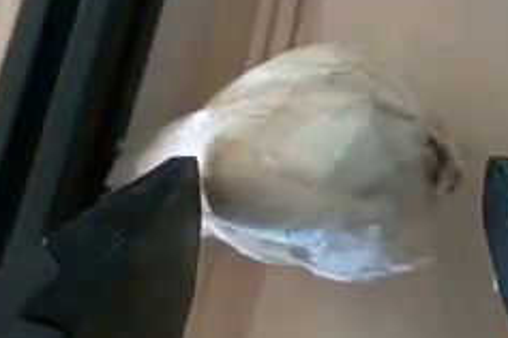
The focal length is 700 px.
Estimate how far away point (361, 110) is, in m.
0.109
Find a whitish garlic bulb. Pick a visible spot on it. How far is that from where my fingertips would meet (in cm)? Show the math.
Where the fingertips would meet: at (351, 193), depth ≈ 11.0 cm
Whitish garlic bulb: at (316, 161), depth ≈ 10.7 cm
Ahead = object depth − fingertip depth = 10.7 − 11.0 = -0.3 cm
Right of the fingertips ≈ -0.6 cm
Down from the fingertips ≈ -0.5 cm
Total distance = √(ahead² + right² + down²) = √((-0.3)² + (-0.6)² + (-0.5)²) = 0.8 cm
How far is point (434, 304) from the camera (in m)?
0.125
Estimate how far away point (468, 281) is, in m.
0.124
